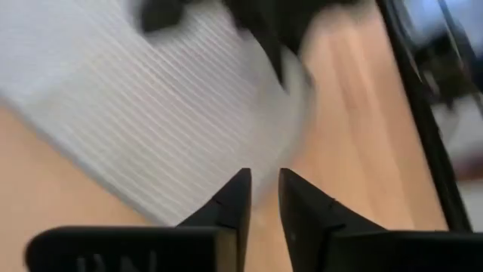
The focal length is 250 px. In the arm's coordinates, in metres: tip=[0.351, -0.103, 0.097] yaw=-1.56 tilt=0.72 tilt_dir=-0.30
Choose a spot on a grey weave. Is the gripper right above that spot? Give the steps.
Grey weave: at (167, 109)
Spot straight below the gripper: (224, 200)
Offset right in the image ~ -0.054 m
Offset up in the image ~ 0.077 m
Image right, in the arm's axes = (cos(yaw), sin(yaw)) = (cos(-1.56), sin(-1.56)) = (0.011, -1.000)
Image up, in the arm's axes = (-sin(yaw), cos(yaw)) = (1.000, 0.011)
Move = offset right * image right + offset up * image up = -0.054 * (0.011, -1.000) + 0.077 * (1.000, 0.011) = (0.076, 0.055) m
Goal = tip + move = (0.351, -0.103) + (0.076, 0.055) = (0.427, -0.048) m
Length of the move = sqrt(0.076**2 + 0.055**2) = 0.094 m
Lined up (within 0.02 m)? 0.094 >= 0.02, so no
